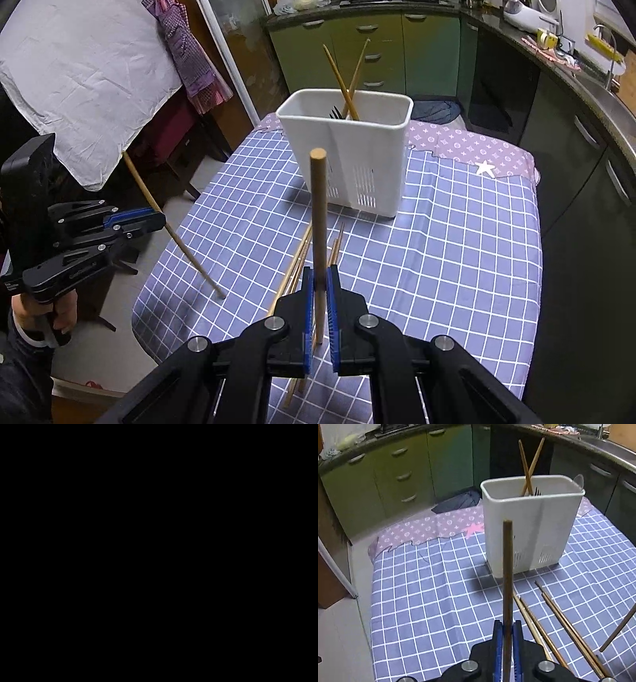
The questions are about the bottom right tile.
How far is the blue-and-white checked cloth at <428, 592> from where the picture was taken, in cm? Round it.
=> 34
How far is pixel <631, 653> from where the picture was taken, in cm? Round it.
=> 22
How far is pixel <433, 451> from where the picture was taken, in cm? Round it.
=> 150
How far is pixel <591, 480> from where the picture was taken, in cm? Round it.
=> 83
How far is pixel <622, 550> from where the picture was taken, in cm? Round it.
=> 39
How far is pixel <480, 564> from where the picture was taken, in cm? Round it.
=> 38
